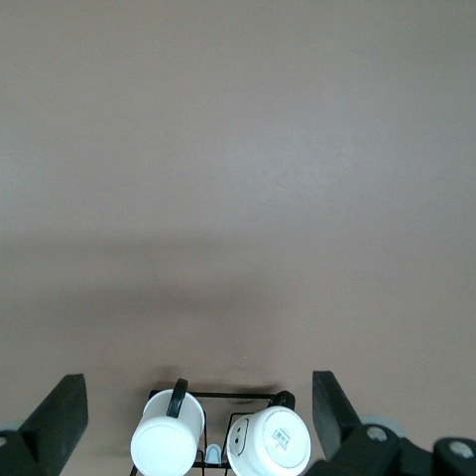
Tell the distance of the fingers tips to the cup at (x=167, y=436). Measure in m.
0.38
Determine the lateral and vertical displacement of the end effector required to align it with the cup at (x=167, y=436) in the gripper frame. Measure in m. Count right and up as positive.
[-0.06, -0.23]
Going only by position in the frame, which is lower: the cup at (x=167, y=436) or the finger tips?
the cup at (x=167, y=436)
